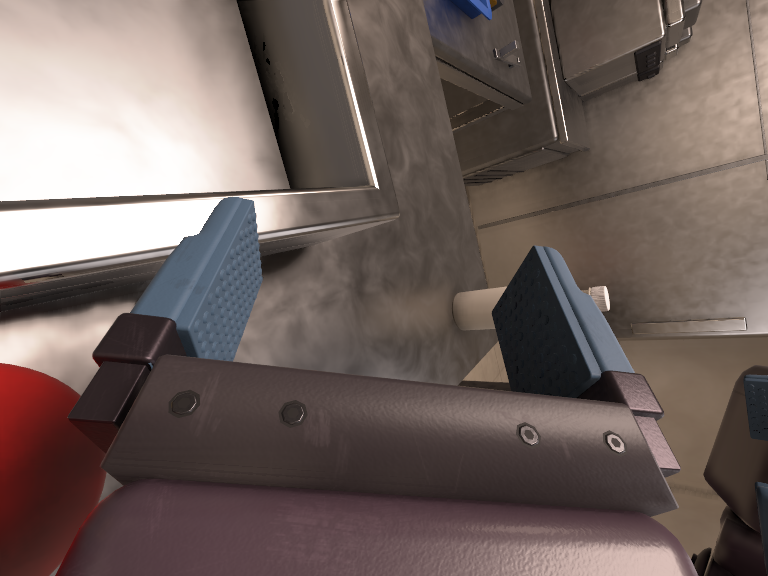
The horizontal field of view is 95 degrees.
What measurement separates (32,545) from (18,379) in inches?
1.71

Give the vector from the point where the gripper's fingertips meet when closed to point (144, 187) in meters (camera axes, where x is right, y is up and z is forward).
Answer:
(-0.156, 0.056, 0.095)

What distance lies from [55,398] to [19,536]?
0.04 m

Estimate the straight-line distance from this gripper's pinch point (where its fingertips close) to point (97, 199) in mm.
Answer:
118

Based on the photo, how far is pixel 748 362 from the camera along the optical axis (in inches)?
101.07

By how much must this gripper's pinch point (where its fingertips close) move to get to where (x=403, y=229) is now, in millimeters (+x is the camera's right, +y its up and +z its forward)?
(26, 76, 378)

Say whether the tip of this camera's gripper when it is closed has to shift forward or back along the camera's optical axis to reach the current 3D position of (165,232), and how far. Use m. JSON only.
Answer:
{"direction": "forward", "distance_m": 0.023}

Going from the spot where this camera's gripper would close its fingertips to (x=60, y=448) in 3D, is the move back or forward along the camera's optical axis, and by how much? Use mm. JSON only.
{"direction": "back", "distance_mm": 44}

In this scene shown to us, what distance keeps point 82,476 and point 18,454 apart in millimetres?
24

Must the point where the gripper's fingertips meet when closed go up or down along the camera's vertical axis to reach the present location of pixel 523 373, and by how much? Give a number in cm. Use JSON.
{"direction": "down", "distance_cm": 3.8}

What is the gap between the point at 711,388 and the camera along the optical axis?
273.3cm

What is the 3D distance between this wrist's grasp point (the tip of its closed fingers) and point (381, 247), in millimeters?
336

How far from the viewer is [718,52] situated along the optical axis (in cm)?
183.9

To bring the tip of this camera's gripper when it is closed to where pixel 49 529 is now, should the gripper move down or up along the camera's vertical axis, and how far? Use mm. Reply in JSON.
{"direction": "down", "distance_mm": 64}

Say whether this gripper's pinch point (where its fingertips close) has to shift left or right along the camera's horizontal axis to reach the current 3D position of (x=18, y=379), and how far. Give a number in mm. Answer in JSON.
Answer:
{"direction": "left", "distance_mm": 101}

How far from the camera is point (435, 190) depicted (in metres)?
0.60

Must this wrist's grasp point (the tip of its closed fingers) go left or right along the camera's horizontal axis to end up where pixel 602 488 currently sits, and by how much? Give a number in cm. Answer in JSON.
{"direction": "right", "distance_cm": 3.6}

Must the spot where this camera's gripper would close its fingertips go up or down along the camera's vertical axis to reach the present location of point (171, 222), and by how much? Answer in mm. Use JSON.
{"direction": "up", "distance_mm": 20}

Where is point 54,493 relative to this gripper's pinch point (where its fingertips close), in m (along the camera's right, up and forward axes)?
(-0.078, -0.056, -0.050)

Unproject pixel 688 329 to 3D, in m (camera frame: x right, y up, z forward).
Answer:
(1.894, -0.258, 2.181)
